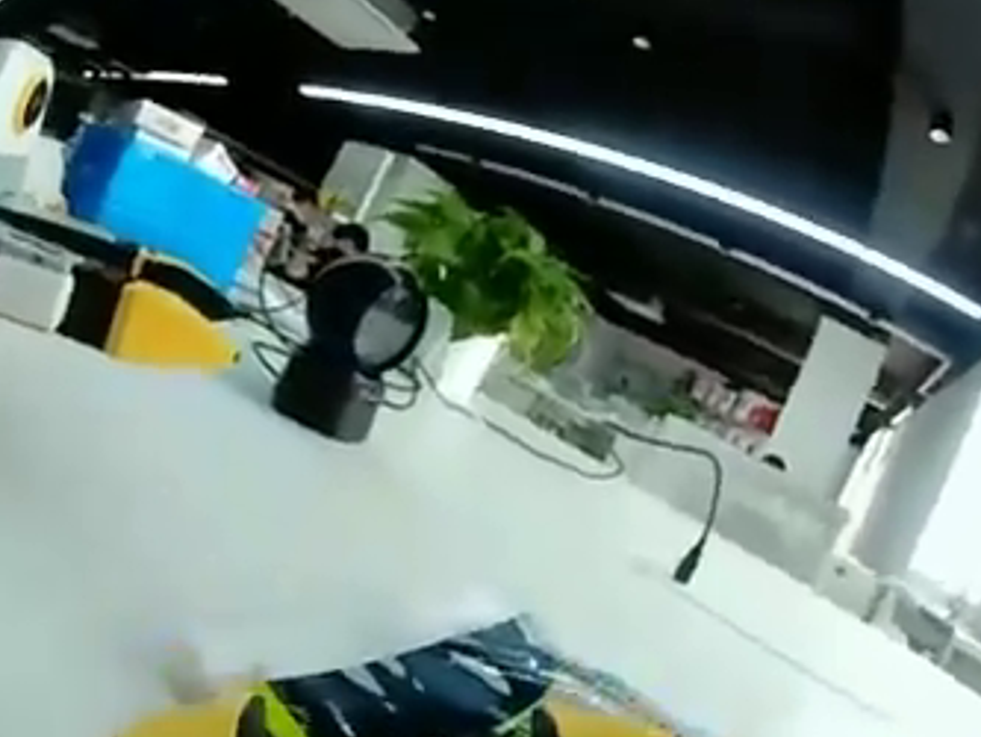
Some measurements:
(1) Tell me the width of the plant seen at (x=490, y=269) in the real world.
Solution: 18 cm
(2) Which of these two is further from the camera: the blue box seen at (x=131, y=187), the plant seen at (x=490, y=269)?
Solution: the plant
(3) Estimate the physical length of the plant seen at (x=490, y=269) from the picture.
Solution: 32 cm
